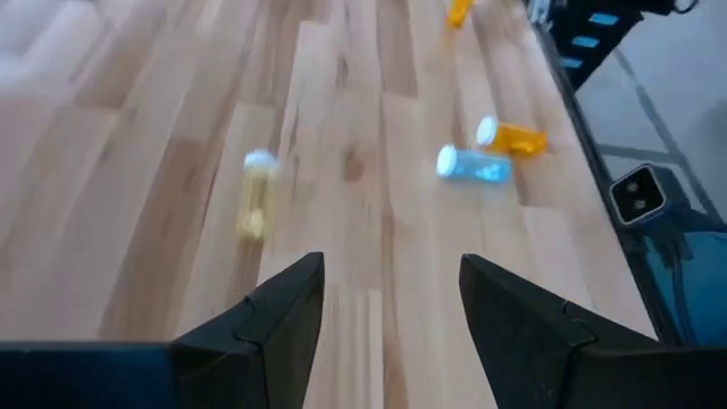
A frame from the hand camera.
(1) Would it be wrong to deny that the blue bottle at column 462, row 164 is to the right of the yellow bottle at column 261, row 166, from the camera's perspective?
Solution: Yes.
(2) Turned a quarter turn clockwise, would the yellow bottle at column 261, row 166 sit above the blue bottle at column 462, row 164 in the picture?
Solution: Yes.
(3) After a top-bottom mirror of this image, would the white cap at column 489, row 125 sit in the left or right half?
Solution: Right.
